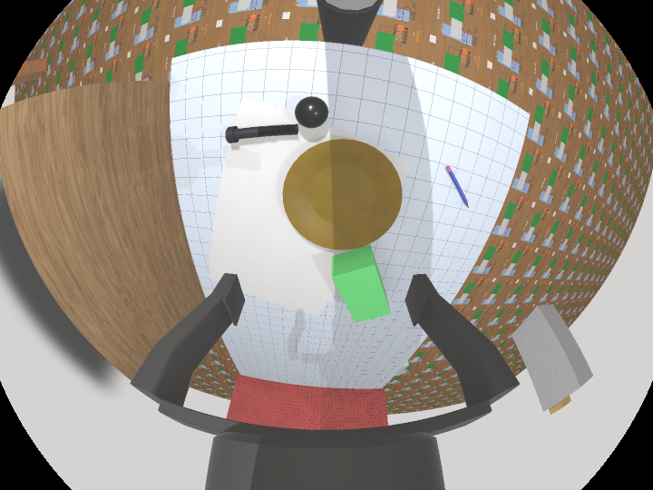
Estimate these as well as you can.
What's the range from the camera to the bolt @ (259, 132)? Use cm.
about 25.9 cm
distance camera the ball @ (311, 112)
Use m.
about 0.224 m
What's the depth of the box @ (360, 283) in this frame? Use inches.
about 13.8 in
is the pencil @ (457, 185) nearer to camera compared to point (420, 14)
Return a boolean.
true
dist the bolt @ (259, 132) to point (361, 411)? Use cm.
about 94.3 cm
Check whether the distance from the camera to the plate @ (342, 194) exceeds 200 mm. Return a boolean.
true
